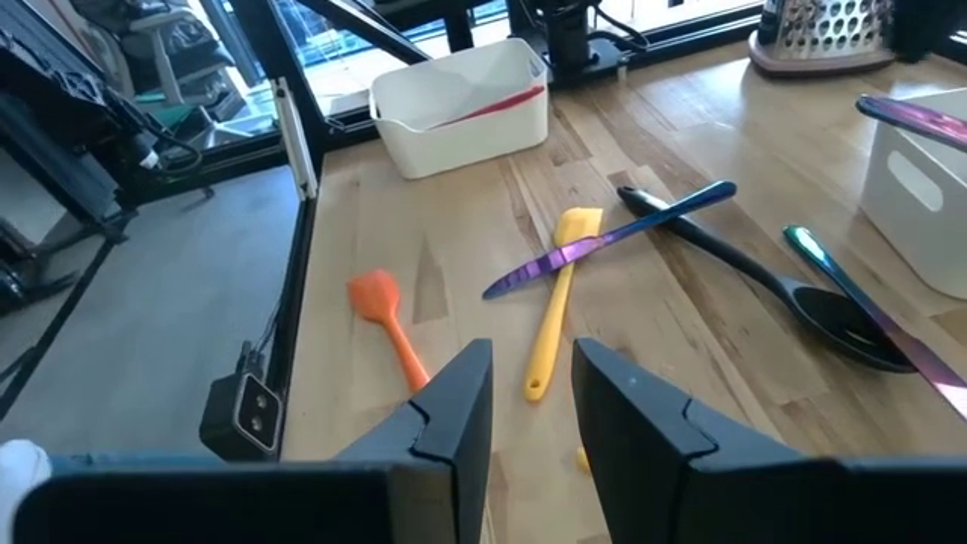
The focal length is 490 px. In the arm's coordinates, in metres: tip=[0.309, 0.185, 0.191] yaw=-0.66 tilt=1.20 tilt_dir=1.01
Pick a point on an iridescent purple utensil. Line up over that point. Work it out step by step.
Iridescent purple utensil: pixel (719, 191)
Spot straight below the gripper: below the image
Offset right in the image: about 0.139 m
Offset up in the image: about 0.275 m
Image right, in the arm's axes = (cos(yaw), sin(yaw)) = (cos(-0.66), sin(-0.66)) = (0.790, -0.613)
Image up, in the arm's axes = (-sin(yaw), cos(yaw)) = (0.613, 0.790)
Move = offset right * image right + offset up * image up = 0.139 * (0.790, -0.613) + 0.275 * (0.613, 0.790) = (0.278, 0.132) m
Target = tip + move = (0.309, 0.185) + (0.278, 0.132) = (0.587, 0.317) m
Length of the move = sqrt(0.278^2 + 0.132^2) = 0.308 m
Lined up before the move (within 0.02 m)? 0.308 >= 0.02, so no
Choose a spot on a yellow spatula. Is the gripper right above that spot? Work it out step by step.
Yellow spatula: pixel (579, 224)
Spot straight below the gripper: below the image
Offset right in the image: about 0.021 m
Offset up in the image: about 0.289 m
Image right, in the arm's axes = (cos(yaw), sin(yaw)) = (cos(-0.66), sin(-0.66)) = (0.790, -0.613)
Image up, in the arm's axes = (-sin(yaw), cos(yaw)) = (0.613, 0.790)
Move = offset right * image right + offset up * image up = 0.021 * (0.790, -0.613) + 0.289 * (0.613, 0.790) = (0.194, 0.215) m
Target = tip + move = (0.309, 0.185) + (0.194, 0.215) = (0.503, 0.400) m
Length of the move = sqrt(0.194^2 + 0.215^2) = 0.290 m
Lined up (within 0.02 m)? 0.290 >= 0.02, so no
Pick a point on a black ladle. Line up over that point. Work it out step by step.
Black ladle: pixel (824, 310)
Spot straight below the gripper: below the image
Offset right in the image: about 0.167 m
Offset up in the image: about 0.151 m
Image right, in the arm's axes = (cos(yaw), sin(yaw)) = (cos(-0.66), sin(-0.66)) = (0.790, -0.613)
Image up, in the arm's axes = (-sin(yaw), cos(yaw)) = (0.613, 0.790)
Move = offset right * image right + offset up * image up = 0.167 * (0.790, -0.613) + 0.151 * (0.613, 0.790) = (0.224, 0.017) m
Target = tip + move = (0.309, 0.185) + (0.224, 0.017) = (0.533, 0.202) m
Length of the move = sqrt(0.224^2 + 0.017^2) = 0.225 m
Lined up before the move (within 0.02 m)? 0.225 >= 0.02, so no
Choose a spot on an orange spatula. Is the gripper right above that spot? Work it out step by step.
Orange spatula: pixel (373, 292)
Spot straight below the gripper: below the image
Offset right in the image: about -0.166 m
Offset up in the image: about 0.237 m
Image right, in the arm's axes = (cos(yaw), sin(yaw)) = (cos(-0.66), sin(-0.66)) = (0.790, -0.613)
Image up, in the arm's axes = (-sin(yaw), cos(yaw)) = (0.613, 0.790)
Move = offset right * image right + offset up * image up = -0.166 * (0.790, -0.613) + 0.237 * (0.613, 0.790) = (0.014, 0.289) m
Target = tip + move = (0.309, 0.185) + (0.014, 0.289) = (0.323, 0.474) m
Length of the move = sqrt(0.014^2 + 0.289^2) = 0.289 m
Lined up (within 0.02 m)? 0.289 >= 0.02, so no
